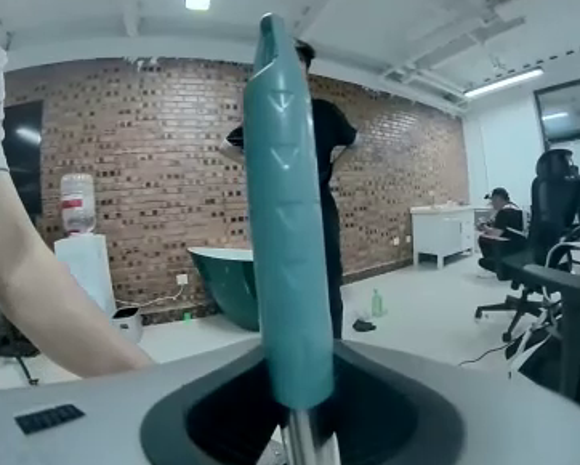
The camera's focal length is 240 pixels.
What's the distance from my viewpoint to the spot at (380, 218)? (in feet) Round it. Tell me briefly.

Depth: 10 feet.

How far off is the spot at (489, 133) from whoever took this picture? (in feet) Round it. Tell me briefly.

Approximately 10 feet.

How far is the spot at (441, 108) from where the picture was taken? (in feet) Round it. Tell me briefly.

Close to 11 feet.

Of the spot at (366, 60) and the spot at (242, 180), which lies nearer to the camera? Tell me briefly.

The spot at (242, 180) is nearer.

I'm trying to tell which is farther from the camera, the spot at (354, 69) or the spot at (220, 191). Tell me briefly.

The farther one is the spot at (354, 69).

